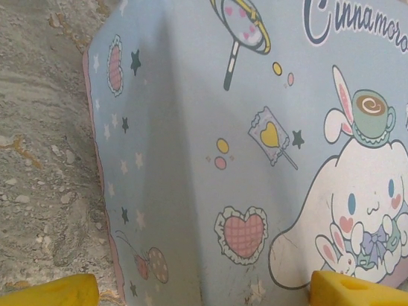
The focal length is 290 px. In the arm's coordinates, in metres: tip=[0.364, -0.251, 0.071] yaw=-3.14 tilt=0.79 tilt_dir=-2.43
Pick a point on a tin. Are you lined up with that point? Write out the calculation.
Tin: pixel (253, 149)
Spot straight below the gripper: (201, 289)
Offset right in the image ≈ 0.000 m
Offset up in the image ≈ 0.042 m
Image right, in the arm's axes = (cos(yaw), sin(yaw)) = (cos(-3.14), sin(-3.14)) = (-1.000, -0.002)
Image up, in the arm's axes = (-sin(yaw), cos(yaw)) = (0.002, -1.000)
Move = offset right * image right + offset up * image up = 0.000 * (-1.000, -0.002) + 0.042 * (0.002, -1.000) = (0.000, -0.042) m
New position = tip + move = (0.364, -0.251) + (0.000, -0.042) = (0.364, -0.293) m
Length of the move = sqrt(0.000^2 + (-0.042)^2) = 0.042 m
Lined up (within 0.02 m)? 0.042 >= 0.02, so no
